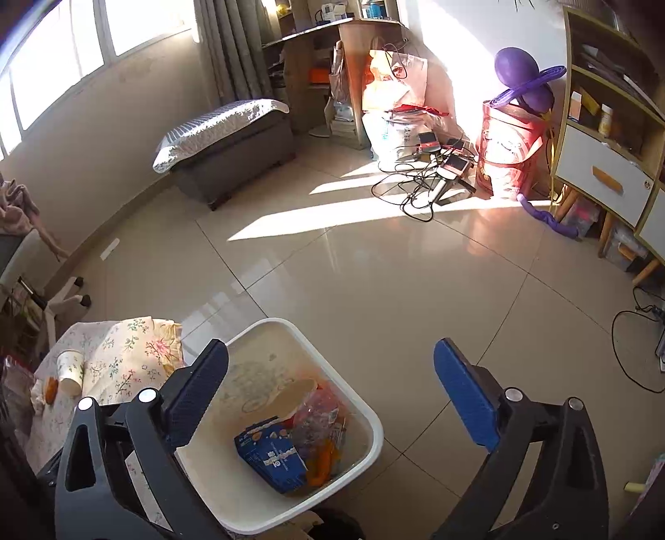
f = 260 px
Question: Give me the range from the camera to the spot at 296,61. Give it in centimetres.
Answer: 121.5

Question: How far off is the spot at 142,221 from whoever took this picture? Give it in centimetres.
Answer: 121.6

Question: whether the spot at 359,318 is farther from the viewer than the spot at 120,247
Return a boolean.
Answer: False

Question: For this image, determine the depth of the spot at 511,92. Give it in centimetres.
Answer: 52.3

Question: Tell me how far into the scene the spot at 166,346 sits, measured from the camera. Give it in centimetres.
Answer: 39.1

